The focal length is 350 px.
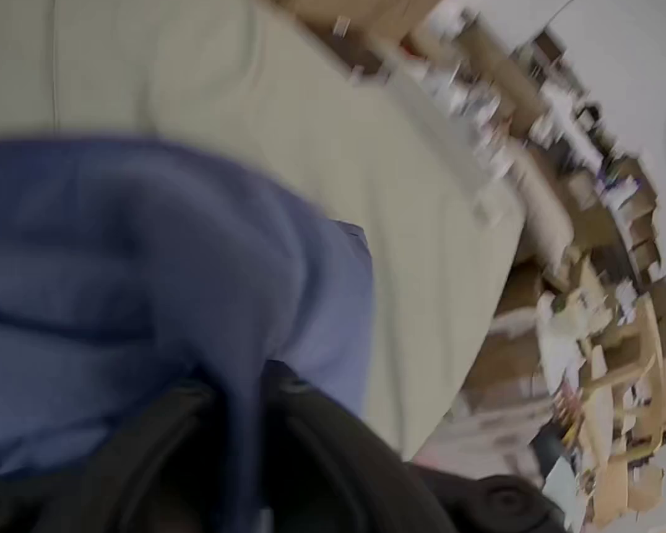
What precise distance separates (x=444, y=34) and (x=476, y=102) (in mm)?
820

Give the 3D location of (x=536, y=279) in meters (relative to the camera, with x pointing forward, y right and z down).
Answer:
(0.978, 0.622, 0.055)

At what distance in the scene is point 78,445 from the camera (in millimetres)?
126

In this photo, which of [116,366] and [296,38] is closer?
[116,366]

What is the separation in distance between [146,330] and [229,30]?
1.283 ft

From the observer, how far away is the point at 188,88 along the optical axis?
0.899 feet

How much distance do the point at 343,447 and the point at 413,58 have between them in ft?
3.526

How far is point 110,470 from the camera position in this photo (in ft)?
0.172

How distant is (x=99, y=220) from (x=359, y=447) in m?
0.172

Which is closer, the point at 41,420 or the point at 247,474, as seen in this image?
the point at 247,474

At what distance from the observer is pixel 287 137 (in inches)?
13.11

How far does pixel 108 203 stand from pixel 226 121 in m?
0.161

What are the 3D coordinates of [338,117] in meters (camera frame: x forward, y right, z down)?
(0.419, 0.013, -0.186)

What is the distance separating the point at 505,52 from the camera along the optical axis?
1257mm

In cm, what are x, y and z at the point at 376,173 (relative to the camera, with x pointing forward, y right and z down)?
(41.1, 5.4, -10.8)

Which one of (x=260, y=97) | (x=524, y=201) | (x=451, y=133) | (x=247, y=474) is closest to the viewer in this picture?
(x=247, y=474)

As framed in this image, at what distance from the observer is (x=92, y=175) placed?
16.1 cm

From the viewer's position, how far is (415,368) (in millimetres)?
317

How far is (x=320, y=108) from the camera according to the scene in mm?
402

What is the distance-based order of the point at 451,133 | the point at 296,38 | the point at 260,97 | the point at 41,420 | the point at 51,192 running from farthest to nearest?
the point at 451,133
the point at 296,38
the point at 260,97
the point at 51,192
the point at 41,420

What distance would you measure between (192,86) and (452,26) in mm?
1558

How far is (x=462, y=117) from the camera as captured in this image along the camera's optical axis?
0.609 meters

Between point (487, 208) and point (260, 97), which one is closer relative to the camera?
point (260, 97)
